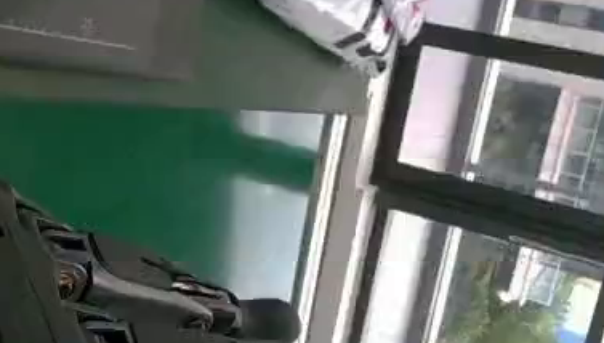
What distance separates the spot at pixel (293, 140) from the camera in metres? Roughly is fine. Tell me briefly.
Somewhere near 0.8m.
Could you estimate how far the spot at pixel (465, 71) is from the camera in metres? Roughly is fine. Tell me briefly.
Approximately 2.8m.
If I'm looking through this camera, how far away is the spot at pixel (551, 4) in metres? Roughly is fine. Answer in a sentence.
Its depth is about 2.6m.
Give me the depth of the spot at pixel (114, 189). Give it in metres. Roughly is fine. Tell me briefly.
0.5m from the camera.
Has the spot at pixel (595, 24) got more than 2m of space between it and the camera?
Yep
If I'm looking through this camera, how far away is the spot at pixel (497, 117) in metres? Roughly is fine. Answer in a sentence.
I'd estimate 2.7m.
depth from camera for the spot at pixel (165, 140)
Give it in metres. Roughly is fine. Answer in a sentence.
The camera is 0.6m from the spot at pixel (165, 140).
